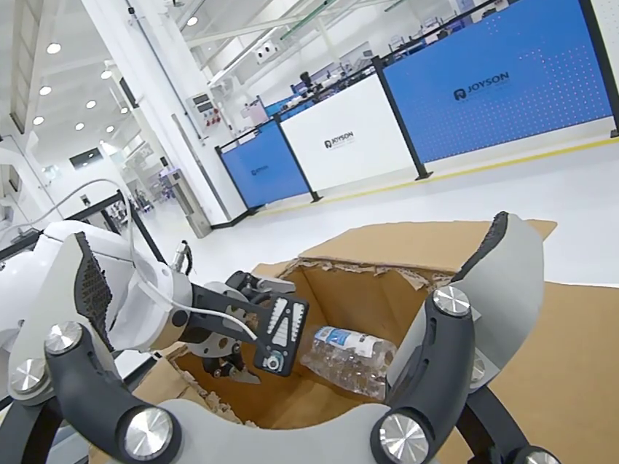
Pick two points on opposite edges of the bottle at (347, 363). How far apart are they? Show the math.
True size ≈ 6.7 cm
Endpoints: (339, 387), (358, 332)
Apparent size = √((358 - 339)² + (387 - 332)²) = 58 px
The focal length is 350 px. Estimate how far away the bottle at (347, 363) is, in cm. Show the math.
Depth = focal length · true size / apparent size = 350 · 6.7 / 58 = 40.4 cm
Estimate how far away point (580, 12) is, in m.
2.054
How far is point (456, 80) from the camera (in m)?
2.729
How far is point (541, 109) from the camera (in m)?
2.441
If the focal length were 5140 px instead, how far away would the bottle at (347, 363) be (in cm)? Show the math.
Depth = focal length · true size / apparent size = 5140 · 6.7 / 58 = 593.8 cm
